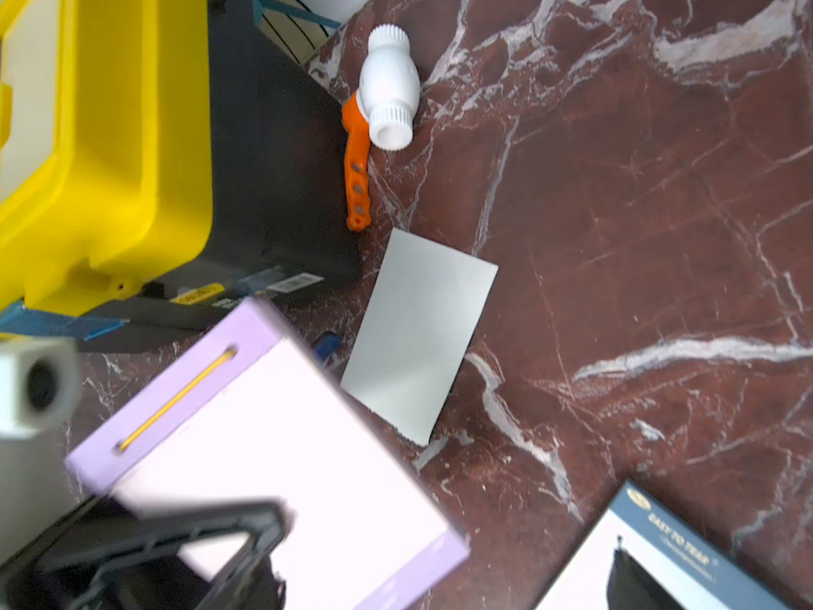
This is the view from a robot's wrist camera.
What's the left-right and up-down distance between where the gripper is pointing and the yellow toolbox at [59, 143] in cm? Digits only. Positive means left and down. +15.8, -8.1
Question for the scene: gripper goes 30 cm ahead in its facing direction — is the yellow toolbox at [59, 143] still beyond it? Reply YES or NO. NO
